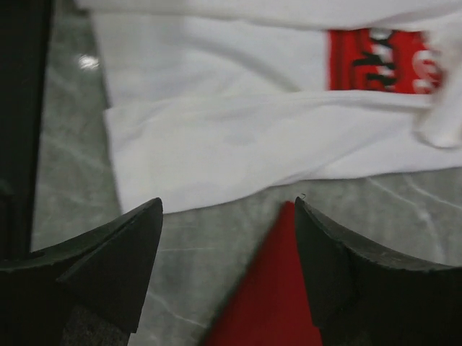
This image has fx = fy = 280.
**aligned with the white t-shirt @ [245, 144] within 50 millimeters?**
no

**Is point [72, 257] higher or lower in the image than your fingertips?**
lower

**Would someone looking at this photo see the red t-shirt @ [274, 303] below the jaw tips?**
yes

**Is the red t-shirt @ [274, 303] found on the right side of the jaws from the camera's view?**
yes

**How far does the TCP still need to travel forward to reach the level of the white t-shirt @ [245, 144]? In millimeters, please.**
around 119 millimeters

